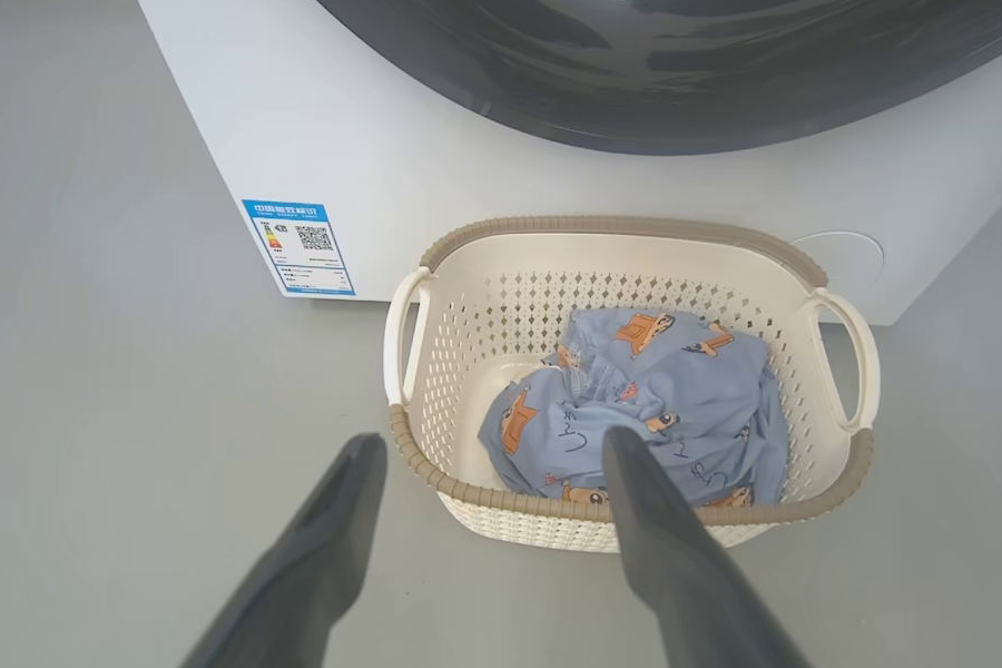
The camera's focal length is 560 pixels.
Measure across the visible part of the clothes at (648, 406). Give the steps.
True size ≈ 20.2 cm
Endpoints: (495, 398), (784, 414)
Size in the image = sqrt((784 - 495)^2 + (414 - 398)^2) = 289 px
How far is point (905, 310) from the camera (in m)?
0.47
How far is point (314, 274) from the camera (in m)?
0.47
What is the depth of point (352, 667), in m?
0.35
